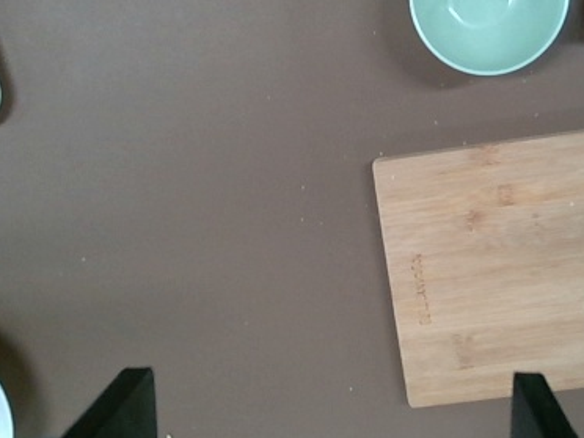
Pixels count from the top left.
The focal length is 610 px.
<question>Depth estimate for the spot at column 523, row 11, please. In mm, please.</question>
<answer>452 mm.</answer>
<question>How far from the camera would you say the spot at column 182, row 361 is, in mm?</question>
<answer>611 mm.</answer>
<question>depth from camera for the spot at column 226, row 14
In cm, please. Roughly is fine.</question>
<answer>51 cm.</answer>
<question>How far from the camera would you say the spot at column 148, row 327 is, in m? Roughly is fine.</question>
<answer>0.61 m.</answer>
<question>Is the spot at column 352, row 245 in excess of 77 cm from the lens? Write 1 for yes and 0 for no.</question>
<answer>0</answer>
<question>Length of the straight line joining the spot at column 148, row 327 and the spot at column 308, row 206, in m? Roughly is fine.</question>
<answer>0.19 m.</answer>
